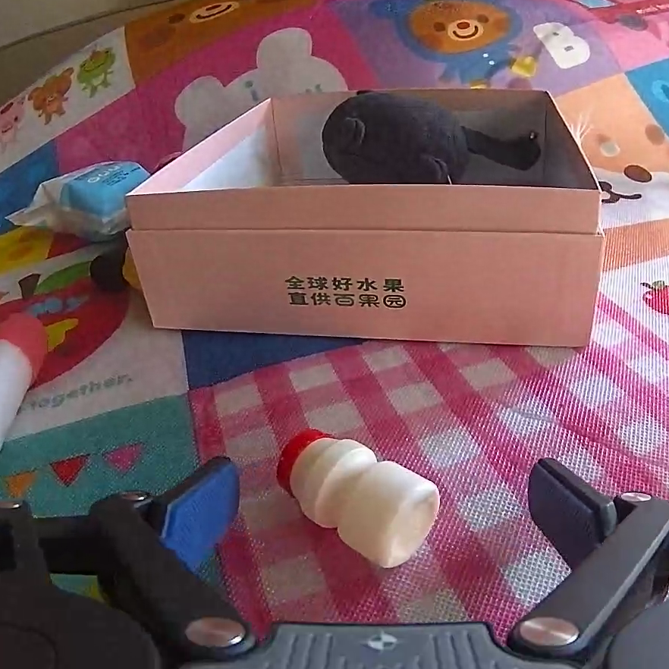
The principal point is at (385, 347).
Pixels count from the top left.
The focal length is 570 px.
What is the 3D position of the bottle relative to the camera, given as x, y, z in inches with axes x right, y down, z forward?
[-0.2, 1.8, 5.5]
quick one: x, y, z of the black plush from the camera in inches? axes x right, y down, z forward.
[0.4, -4.3, 12.0]
